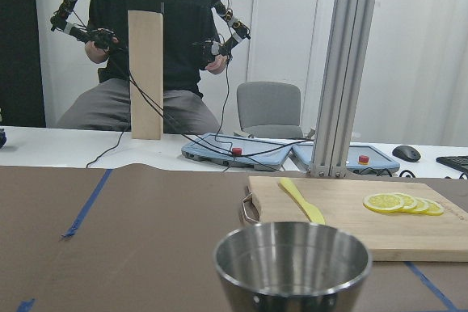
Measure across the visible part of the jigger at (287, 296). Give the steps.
Physical size ≈ 4.0 cm
Edges: (226, 296), (356, 296)
Apparent size = 356 − 226 = 130 px
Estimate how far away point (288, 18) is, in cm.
243.1
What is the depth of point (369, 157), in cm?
116.8
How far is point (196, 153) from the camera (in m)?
1.07
